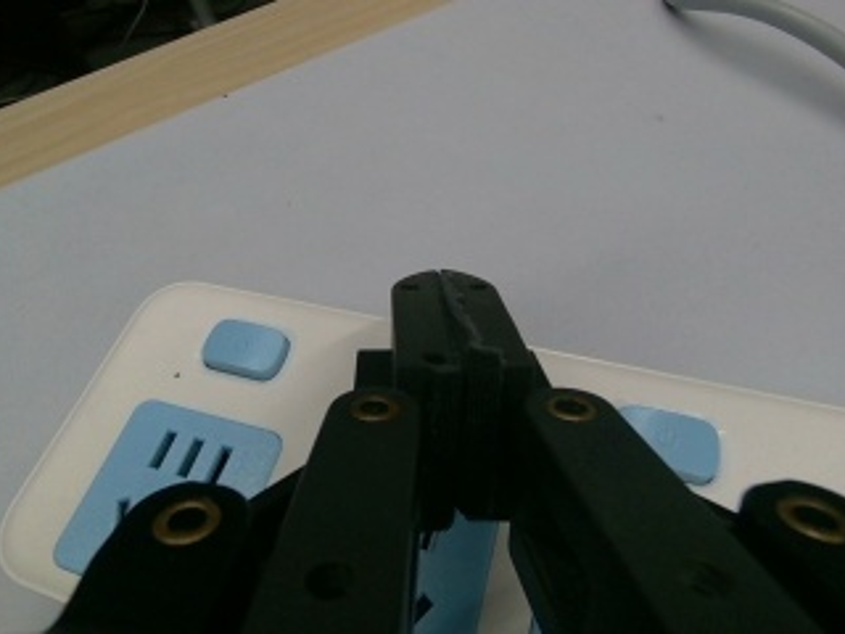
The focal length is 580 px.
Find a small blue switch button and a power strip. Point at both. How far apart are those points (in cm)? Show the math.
Small blue switch button: at (244, 350), depth ≈ 12.2 cm
Power strip: at (183, 416), depth ≈ 11.7 cm
Difference across the image ≈ 1.7 cm
Depth difference = 12.2 - 11.7 = 0.5 cm
Distance = √(difference across the image² + depth difference²) = √(1.7² + 0.5²) = 1.8 cm
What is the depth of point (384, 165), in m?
0.196
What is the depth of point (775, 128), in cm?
18.4
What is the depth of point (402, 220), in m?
0.181
